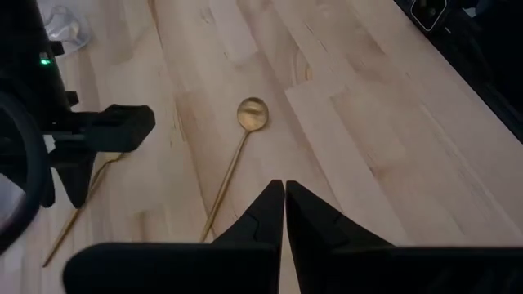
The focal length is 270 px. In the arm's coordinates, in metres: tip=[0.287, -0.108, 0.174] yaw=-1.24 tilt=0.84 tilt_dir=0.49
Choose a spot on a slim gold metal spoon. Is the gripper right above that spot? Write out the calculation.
Slim gold metal spoon: at (253, 110)
Spot straight below the gripper: (305, 249)
Offset right in the picture ≈ -0.048 m
Offset up in the picture ≈ 0.152 m
Picture right, in the arm's axes = (cos(yaw), sin(yaw)) = (cos(-1.24), sin(-1.24)) = (0.325, -0.946)
Picture up, in the arm's axes = (-sin(yaw), cos(yaw)) = (0.946, 0.325)
Move = offset right × picture right + offset up × picture up = -0.048 × (0.325, -0.946) + 0.152 × (0.946, 0.325) = (0.128, 0.095) m
New position = tip + move = (0.287, -0.108) + (0.128, 0.095) = (0.415, -0.013) m
Length of the move = √(0.128² + 0.095²) = 0.159 m
Lined up (within 0.02 m)? 0.159 ≥ 0.02, so no
